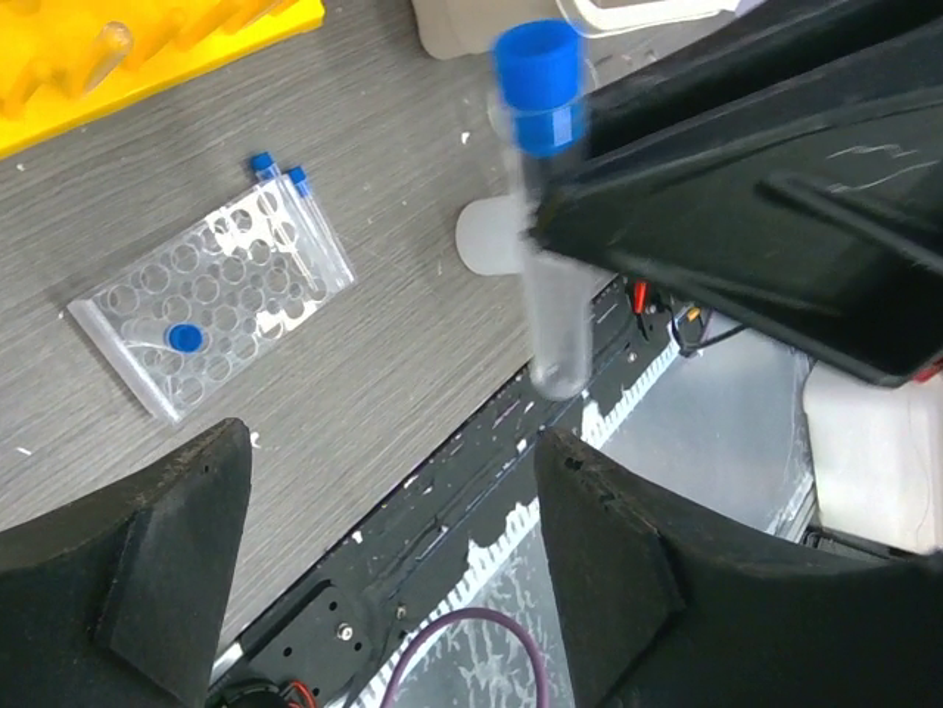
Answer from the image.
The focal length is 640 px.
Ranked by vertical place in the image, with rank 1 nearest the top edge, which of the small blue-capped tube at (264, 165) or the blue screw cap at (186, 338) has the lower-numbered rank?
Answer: the small blue-capped tube
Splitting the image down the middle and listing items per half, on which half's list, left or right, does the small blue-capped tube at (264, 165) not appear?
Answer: right
